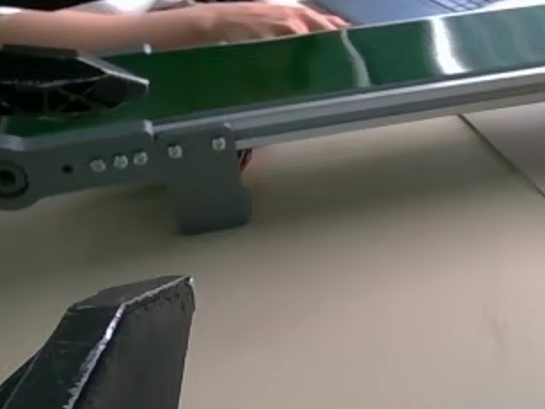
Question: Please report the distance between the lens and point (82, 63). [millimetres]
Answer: 329 mm, roughly.

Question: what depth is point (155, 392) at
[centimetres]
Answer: Depth: 8.4 cm.

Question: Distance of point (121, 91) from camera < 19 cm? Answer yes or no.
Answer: no

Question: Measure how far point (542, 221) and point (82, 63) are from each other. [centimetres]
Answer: About 24.1 cm, straight-line.

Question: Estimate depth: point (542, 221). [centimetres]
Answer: About 36.5 cm.

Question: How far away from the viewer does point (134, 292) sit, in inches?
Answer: It's 3.5 in away.

